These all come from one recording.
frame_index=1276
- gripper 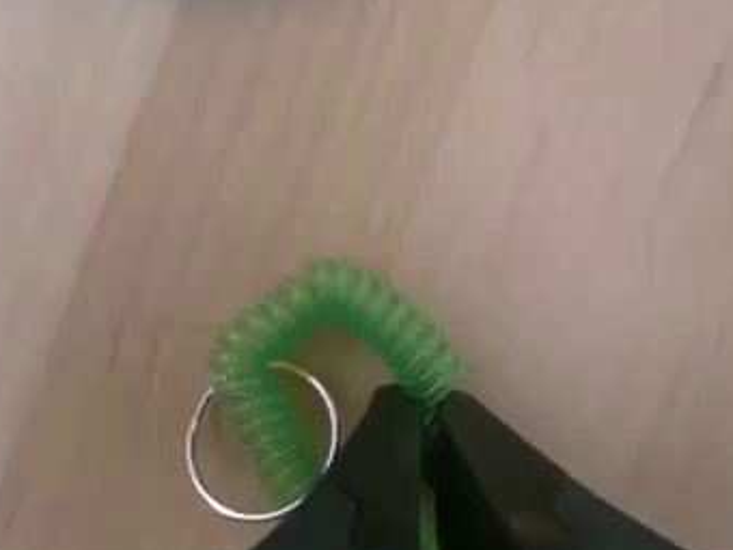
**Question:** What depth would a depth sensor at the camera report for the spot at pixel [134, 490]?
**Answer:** 10.5 cm.

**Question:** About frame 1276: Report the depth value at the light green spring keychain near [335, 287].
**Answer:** 10.3 cm.

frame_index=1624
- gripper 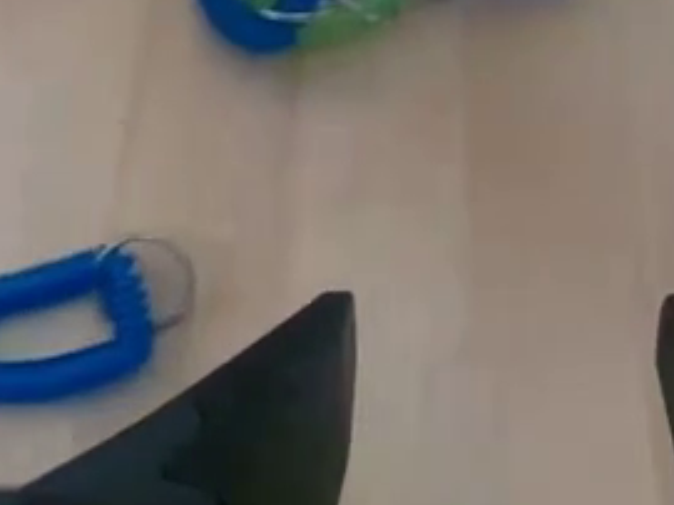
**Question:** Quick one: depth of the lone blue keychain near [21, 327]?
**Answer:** 20.3 cm.

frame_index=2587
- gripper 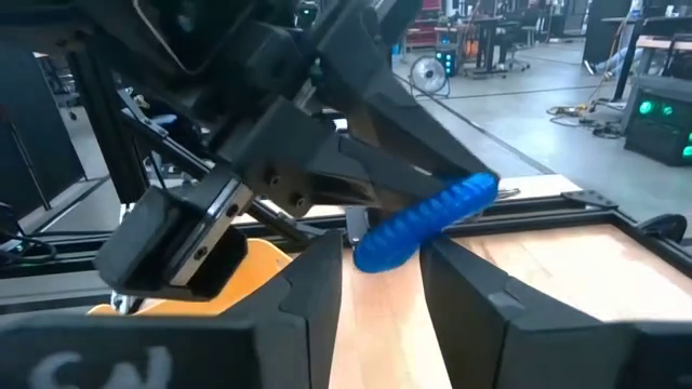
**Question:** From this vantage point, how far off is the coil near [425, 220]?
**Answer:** 10.0 cm.

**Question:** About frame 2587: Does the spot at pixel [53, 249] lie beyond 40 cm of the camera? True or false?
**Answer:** True.

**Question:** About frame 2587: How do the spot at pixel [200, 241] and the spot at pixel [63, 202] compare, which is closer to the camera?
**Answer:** The spot at pixel [200, 241].

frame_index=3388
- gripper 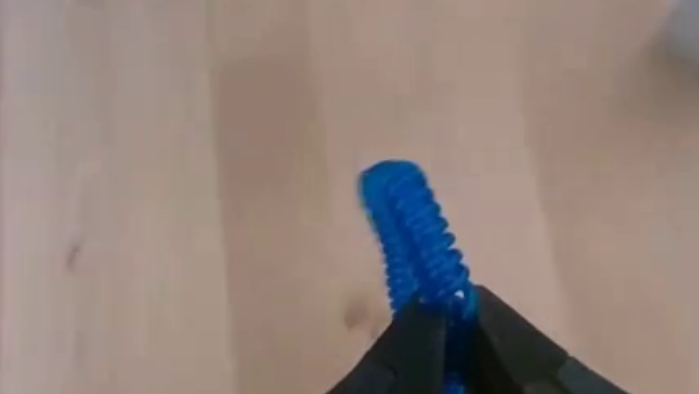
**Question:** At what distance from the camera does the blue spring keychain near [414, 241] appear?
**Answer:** 10.3 cm.

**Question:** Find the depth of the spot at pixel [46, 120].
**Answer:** 25.4 cm.

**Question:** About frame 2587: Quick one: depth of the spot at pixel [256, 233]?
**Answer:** 59.2 cm.

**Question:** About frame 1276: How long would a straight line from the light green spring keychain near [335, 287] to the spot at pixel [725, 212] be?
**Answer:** 5.9 cm.

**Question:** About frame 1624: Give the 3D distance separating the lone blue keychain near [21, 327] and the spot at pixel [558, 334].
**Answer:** 13.3 cm.

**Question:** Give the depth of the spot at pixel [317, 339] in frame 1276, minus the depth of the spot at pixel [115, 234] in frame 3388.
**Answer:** -13.0 cm.

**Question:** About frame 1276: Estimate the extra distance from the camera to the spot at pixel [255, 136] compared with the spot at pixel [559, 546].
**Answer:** 4.8 cm.

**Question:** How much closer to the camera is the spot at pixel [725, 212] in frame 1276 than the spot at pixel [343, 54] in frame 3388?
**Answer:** 15.0 cm.

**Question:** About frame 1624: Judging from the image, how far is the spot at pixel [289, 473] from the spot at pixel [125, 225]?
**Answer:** 14.6 cm.

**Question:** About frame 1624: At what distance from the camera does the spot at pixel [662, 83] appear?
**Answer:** 23.8 cm.

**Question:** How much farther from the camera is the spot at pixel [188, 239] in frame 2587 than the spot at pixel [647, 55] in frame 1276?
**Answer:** 2.6 cm.

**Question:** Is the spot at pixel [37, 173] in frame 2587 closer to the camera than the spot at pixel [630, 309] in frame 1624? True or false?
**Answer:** False.

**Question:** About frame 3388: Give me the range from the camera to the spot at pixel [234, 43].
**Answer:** 26.0 cm.

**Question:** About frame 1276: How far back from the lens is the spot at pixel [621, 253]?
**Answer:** 10.6 cm.

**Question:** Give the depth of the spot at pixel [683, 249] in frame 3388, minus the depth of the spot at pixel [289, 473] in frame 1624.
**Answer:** 14.2 cm.

